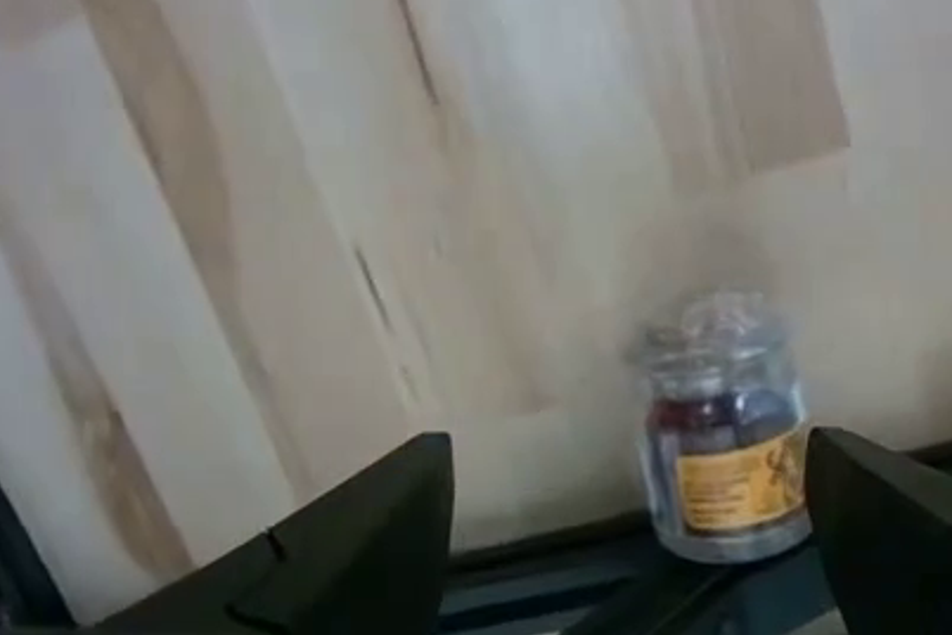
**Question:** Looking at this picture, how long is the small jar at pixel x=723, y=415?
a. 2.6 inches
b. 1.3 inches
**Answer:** a.

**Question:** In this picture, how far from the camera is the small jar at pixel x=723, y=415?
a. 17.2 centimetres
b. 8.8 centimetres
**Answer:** a.

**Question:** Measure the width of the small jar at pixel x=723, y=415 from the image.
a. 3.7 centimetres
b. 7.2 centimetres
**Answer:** a.

